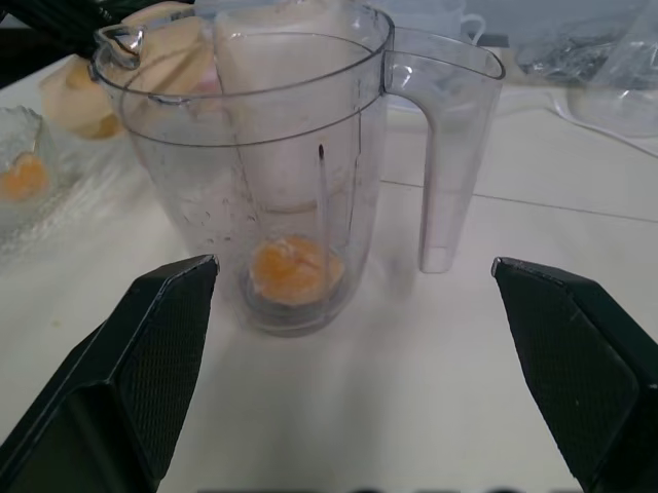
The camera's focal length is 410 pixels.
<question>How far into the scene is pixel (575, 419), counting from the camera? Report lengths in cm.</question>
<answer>6.9 cm</answer>
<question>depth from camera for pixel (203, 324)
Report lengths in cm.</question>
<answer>9.1 cm</answer>
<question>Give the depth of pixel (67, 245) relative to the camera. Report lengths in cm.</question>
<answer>35.3 cm</answer>
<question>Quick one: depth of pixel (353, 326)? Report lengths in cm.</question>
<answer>27.2 cm</answer>
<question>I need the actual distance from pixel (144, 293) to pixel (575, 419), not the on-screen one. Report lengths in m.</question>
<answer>0.078 m</answer>
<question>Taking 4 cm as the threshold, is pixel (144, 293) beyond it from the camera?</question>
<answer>yes</answer>
